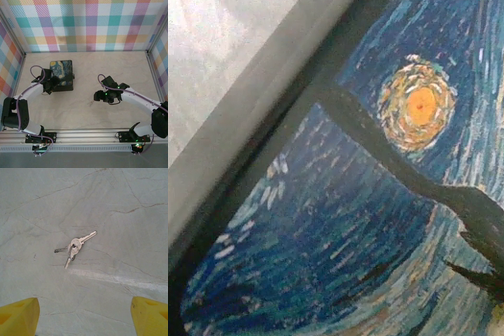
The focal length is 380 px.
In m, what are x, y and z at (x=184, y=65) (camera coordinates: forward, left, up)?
(0.129, 0.052, 0.035)

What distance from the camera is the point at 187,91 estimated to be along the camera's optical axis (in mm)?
131

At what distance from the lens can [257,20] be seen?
0.136 metres

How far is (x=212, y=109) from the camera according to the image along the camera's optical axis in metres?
0.136

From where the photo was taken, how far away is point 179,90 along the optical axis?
0.427ft

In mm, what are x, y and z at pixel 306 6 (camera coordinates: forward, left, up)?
(142, 11, 62)

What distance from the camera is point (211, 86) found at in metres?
0.134

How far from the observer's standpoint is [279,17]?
0.455 feet

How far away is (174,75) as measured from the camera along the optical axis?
0.128 meters

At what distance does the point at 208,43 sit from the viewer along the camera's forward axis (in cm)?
13.1

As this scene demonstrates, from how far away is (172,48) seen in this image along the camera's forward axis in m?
0.127
